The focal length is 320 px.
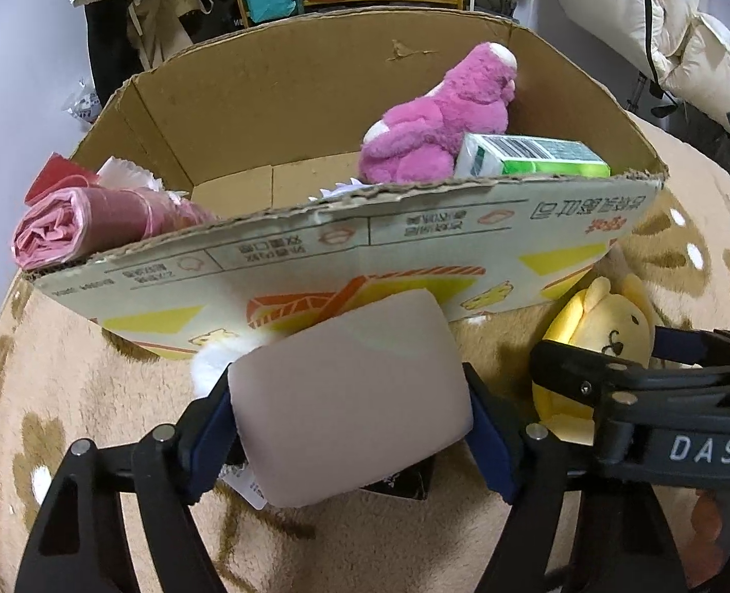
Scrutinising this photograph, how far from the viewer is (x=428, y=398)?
0.087 meters

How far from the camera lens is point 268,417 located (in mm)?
88

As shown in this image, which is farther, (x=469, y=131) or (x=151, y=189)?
(x=469, y=131)

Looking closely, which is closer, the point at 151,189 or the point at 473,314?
the point at 151,189

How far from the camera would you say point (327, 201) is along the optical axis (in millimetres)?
64

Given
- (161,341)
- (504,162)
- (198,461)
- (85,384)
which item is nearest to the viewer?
(198,461)

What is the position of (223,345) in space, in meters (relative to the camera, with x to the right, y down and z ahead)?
(-0.062, 0.022, 0.130)

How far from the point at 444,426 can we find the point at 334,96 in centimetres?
18.9

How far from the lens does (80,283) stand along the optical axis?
70 millimetres

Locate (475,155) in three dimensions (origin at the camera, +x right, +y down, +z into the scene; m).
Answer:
(0.038, -0.046, 0.094)

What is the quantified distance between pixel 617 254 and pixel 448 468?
0.189 m

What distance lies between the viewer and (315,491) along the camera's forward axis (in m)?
0.083

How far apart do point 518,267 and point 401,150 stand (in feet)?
0.279

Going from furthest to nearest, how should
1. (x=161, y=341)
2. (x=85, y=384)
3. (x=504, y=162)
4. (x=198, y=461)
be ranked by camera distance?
(x=85, y=384), (x=161, y=341), (x=504, y=162), (x=198, y=461)

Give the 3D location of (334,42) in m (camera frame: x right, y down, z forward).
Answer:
(-0.015, -0.143, 0.137)

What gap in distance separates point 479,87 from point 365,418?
15.8 cm

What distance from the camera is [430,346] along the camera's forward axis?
0.093 metres

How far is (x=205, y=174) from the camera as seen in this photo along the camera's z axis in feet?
0.673

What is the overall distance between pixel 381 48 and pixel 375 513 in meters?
0.248

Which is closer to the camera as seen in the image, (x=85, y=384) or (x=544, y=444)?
(x=544, y=444)

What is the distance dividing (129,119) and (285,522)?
23.3 centimetres

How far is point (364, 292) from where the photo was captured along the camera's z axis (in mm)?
109

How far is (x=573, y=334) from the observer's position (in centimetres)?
13.2
